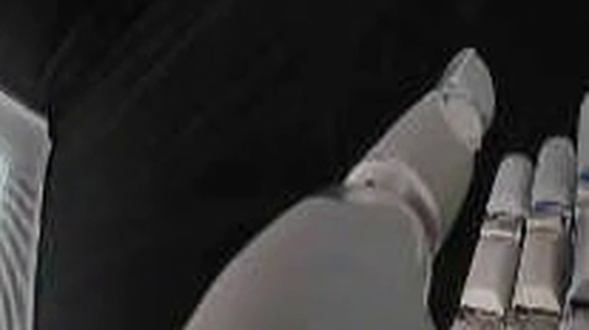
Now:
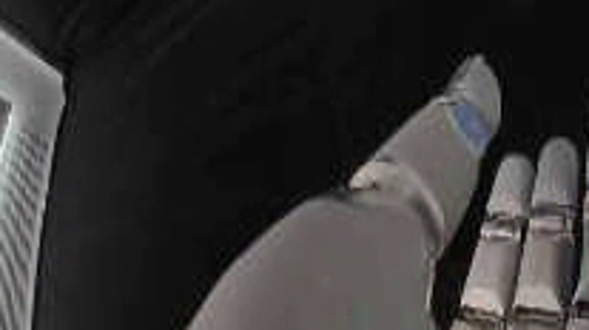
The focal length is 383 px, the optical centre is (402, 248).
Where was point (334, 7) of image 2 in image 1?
[307, 21]
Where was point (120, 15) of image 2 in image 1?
[101, 55]
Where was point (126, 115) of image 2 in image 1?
[113, 150]
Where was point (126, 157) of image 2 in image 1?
[115, 191]
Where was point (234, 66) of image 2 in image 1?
[215, 90]
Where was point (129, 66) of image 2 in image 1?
[112, 103]
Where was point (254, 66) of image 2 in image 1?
[235, 87]
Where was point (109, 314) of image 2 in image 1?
out of view
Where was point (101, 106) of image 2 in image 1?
[87, 145]
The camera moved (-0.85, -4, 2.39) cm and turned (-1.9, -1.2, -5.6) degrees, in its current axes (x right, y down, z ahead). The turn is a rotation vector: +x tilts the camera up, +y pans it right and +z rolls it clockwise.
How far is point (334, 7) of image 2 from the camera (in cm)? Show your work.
Match in image 1: (307, 21)
Lens distortion: too large to triangulate
Depth by eye ≈ 85.7 cm
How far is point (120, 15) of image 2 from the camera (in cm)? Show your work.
Match in image 1: (101, 55)
Lens distortion: too large to triangulate
Depth by eye ≈ 119.8 cm
